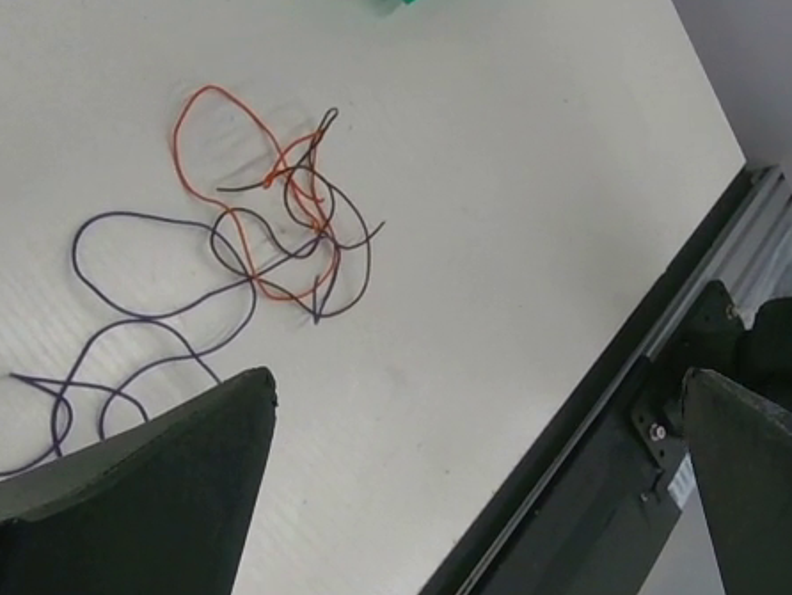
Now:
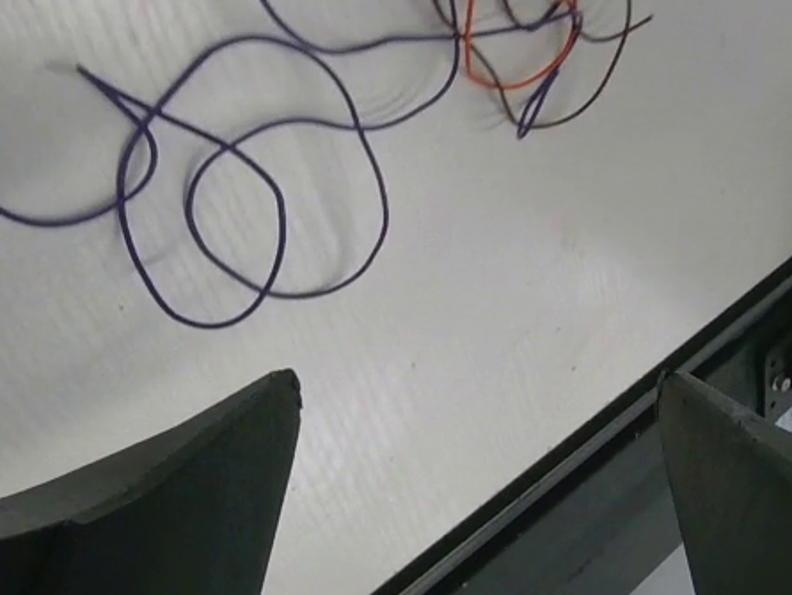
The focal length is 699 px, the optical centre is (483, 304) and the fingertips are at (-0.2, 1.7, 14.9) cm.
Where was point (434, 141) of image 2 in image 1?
[260, 345]
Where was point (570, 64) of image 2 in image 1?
[343, 267]
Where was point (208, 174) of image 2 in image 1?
[109, 412]
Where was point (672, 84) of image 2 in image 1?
[430, 253]
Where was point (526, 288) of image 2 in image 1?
[377, 422]
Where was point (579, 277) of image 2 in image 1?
[420, 403]
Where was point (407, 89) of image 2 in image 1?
[230, 320]
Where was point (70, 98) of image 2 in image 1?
[12, 394]
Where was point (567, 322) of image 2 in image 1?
[425, 438]
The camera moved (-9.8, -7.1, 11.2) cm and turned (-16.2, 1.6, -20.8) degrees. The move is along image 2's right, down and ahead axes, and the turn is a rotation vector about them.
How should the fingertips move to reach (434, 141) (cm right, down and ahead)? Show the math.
In image 1: (260, 345)
Lens distortion: small
Corrected for the turn = (260, 345) rotated by (16.2, -1.6, 20.8) degrees = (266, 57)
Shift in x = 266 - 434 = -168 px
Pixels from centre = 266 - 483 = -217 px
Depth = (focal length * move right - pixels from centre * move ahead) / shift = (699 * (-9.8) - (-217) * 11.2) / (-168) = (-6850.2 - (-2430.4)) / (-168) = -4419.8 / (-168) = 26.3 cm
Right of the camera = (x - centre x) * depth / focal length = (434 - 483) * 26.3 / 699 = -1.8 cm
Down from the camera = (y - centre y) * depth / focal length = (141 - 304) * 26.3 / 699 = -6.1 cm
Offset = (right, down, depth) - fingertips = (-1.8, -6.1, 26.3) - (-0.2, 1.7, 14.9) = (-1.6, -7.8, 11.4) cm
If I closed now, would that point be between the fingertips? no
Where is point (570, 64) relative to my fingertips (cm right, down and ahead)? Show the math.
In image 1: (343, 267)
Lens distortion: small
Corrected for the turn = (343, 267) rotated by (16.2, -1.6, 20.8) degrees = (374, 8)
Shift in x = 374 - 570 = -196 px
Pixels from centre = 374 - 483 = -109 px
Depth = (focal length * move right - pixels from centre * move ahead) / shift = (699 * (-9.8) - (-109) * 11.2) / (-196) = (-6850.2 - (-1220.8)) / (-196) = -5629.4 / (-196) = 28.7 cm
Right of the camera = (x - centre x) * depth / focal length = (570 - 483) * 28.7 / 699 = 3.6 cm
Down from the camera = (y - centre y) * depth / focal length = (64 - 304) * 28.7 / 699 = -9.9 cm
Offset = (right, down, depth) - fingertips = (3.6, -9.9, 28.7) - (-0.2, 1.7, 14.9) = (3.8, -11.6, 13.8) cm
If I closed now, would that point be between the fingertips? no
